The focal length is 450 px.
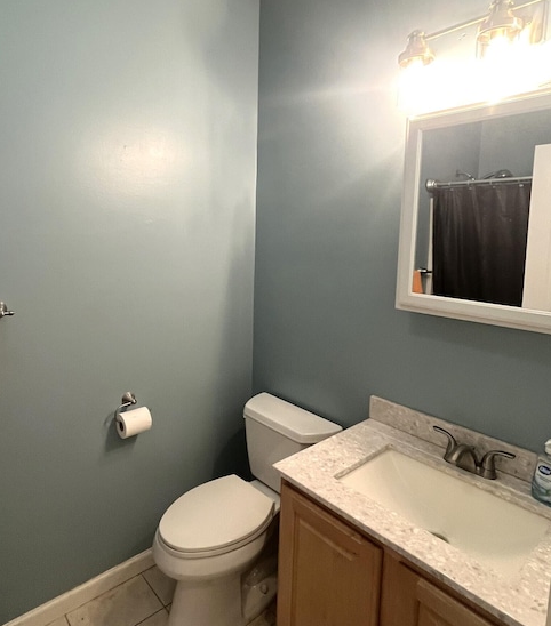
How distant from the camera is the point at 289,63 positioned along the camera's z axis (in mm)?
1846

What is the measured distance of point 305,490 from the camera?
121 cm

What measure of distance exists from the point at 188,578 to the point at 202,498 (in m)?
0.30

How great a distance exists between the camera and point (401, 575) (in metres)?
1.00

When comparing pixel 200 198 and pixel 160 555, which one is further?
pixel 200 198

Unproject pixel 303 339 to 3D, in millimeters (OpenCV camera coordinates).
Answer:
(115, 117, 1900)

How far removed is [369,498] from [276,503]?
2.00 ft

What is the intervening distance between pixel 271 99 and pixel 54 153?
0.93m

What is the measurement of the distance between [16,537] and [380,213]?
5.61 ft

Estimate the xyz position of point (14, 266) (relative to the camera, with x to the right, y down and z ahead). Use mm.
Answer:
(-838, -147, 1394)

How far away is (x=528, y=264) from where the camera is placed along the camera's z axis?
4.13 feet

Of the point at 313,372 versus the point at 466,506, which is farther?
the point at 313,372

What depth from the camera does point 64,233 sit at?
149 cm

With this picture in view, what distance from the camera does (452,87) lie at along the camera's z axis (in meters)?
1.38

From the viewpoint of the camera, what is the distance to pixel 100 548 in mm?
1738

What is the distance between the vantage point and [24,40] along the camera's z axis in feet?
4.43

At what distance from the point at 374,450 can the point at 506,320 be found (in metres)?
0.55

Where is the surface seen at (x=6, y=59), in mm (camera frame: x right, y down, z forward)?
(-800, -748, 1322)

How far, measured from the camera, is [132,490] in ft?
5.92

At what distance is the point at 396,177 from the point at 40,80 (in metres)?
1.17

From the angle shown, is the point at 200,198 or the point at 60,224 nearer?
the point at 60,224
